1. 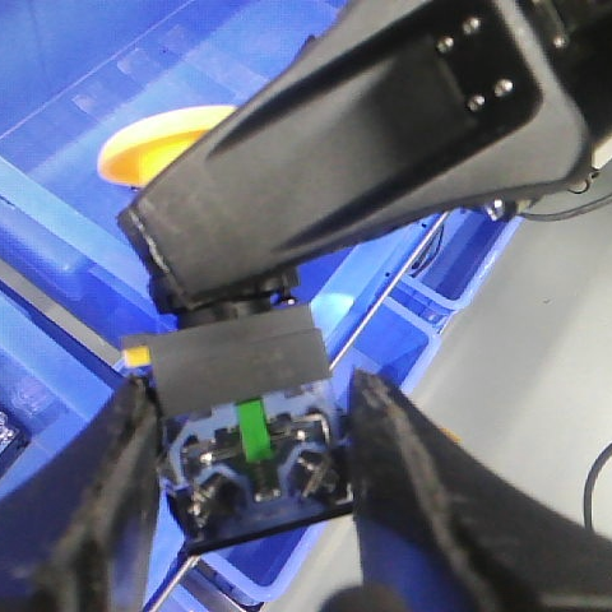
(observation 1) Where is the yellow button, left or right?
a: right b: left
b: left
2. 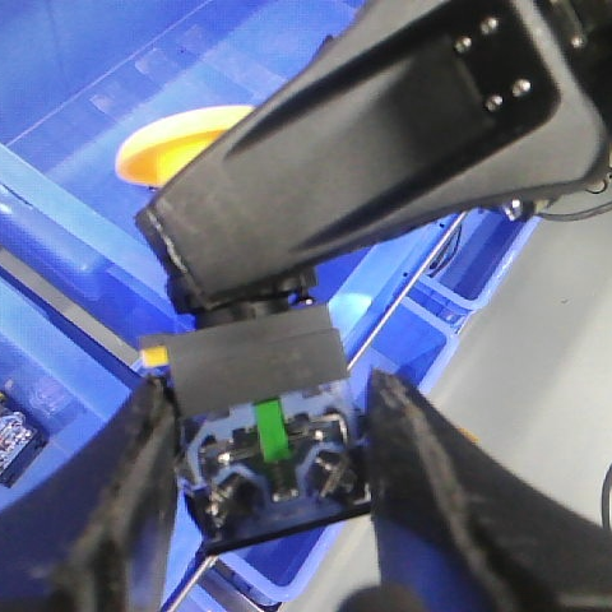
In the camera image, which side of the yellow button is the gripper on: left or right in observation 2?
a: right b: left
a: right
